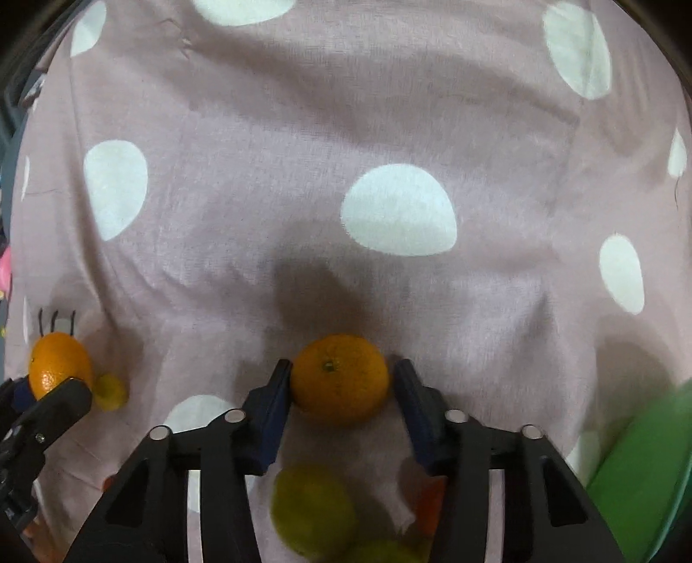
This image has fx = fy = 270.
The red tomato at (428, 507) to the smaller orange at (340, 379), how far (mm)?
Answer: 65 mm
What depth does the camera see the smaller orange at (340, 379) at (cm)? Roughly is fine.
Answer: 9 cm
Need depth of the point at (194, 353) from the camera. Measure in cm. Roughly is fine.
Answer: 14 cm
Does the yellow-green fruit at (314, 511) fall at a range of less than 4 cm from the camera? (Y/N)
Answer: N
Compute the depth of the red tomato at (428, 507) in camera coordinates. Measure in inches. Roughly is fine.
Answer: 3 in
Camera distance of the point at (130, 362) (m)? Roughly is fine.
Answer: 0.14 m
